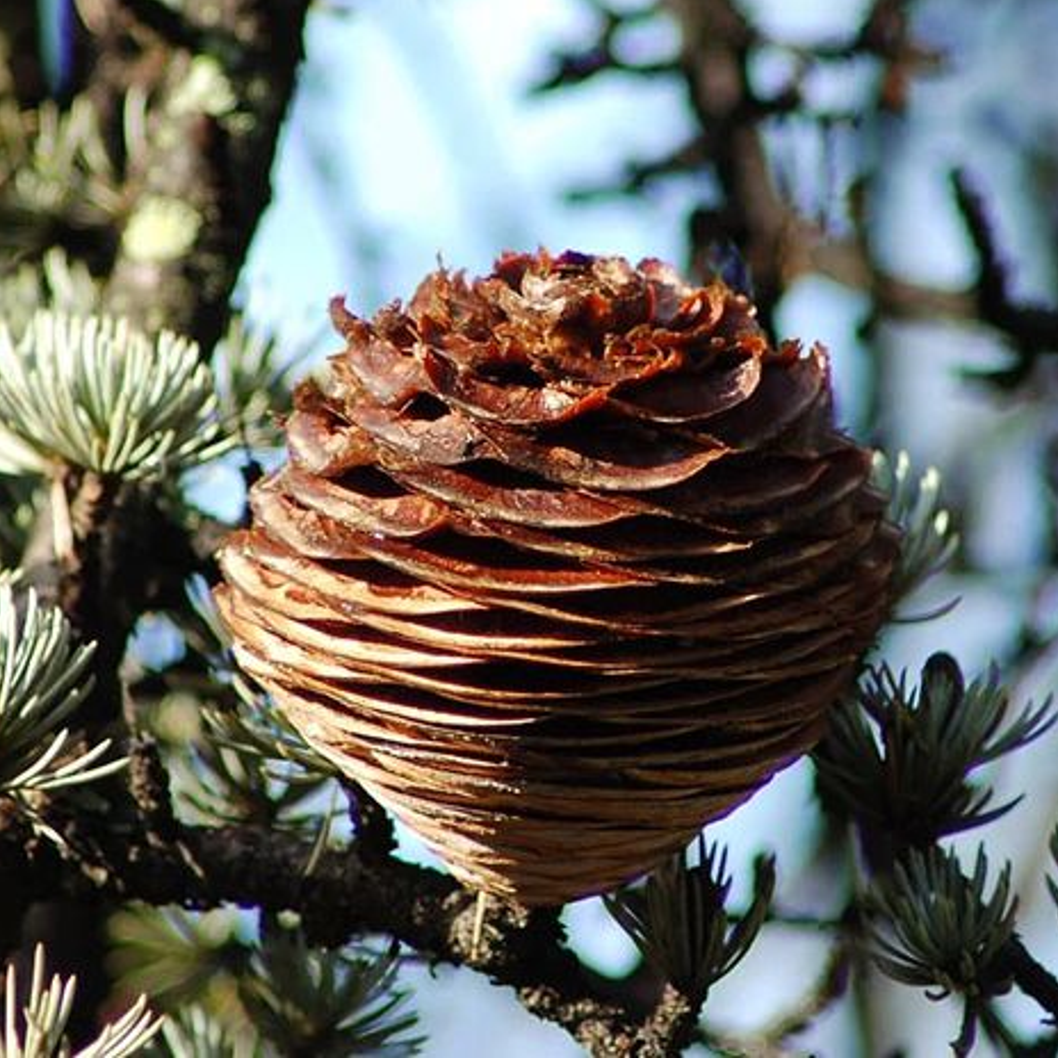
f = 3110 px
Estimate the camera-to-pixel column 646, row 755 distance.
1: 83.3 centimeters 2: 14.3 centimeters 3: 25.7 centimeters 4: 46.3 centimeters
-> 3
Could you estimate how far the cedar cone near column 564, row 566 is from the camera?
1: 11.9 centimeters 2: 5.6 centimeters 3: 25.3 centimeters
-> 3
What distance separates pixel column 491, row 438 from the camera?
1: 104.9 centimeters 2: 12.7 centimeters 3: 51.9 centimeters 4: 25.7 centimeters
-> 4
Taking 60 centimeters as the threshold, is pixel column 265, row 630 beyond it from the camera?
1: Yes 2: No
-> 2
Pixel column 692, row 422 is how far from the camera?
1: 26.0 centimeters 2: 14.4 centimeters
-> 1
